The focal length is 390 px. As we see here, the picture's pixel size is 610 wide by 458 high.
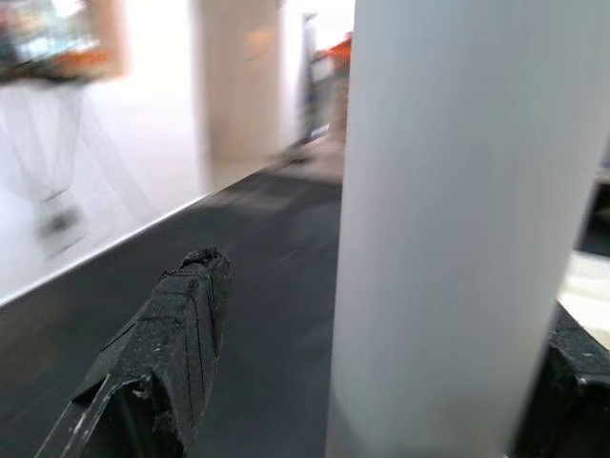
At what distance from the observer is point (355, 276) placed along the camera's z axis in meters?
0.064

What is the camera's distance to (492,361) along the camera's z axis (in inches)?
2.31

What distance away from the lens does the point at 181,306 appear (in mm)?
75

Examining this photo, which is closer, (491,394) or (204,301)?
(491,394)

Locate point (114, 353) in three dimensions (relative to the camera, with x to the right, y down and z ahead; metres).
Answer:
(-0.033, 0.022, 0.065)

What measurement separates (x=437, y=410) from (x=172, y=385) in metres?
0.044

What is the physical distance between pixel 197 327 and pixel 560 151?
0.227 ft

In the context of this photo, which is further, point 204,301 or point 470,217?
point 204,301

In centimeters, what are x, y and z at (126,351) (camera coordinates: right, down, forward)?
(-3.1, 2.2, 6.5)

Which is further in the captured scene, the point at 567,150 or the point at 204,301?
the point at 204,301

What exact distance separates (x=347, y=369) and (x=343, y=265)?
1.9 cm

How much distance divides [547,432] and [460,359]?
0.074 ft

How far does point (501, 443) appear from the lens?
0.067 meters

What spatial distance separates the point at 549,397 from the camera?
0.209 ft

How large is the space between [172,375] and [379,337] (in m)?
0.036

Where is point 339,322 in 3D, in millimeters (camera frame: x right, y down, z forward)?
(6, 18, 70)

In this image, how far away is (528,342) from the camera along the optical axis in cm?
6.0

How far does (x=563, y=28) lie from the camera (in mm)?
44

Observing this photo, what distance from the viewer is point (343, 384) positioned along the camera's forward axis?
0.232 feet

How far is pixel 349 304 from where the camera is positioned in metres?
0.067
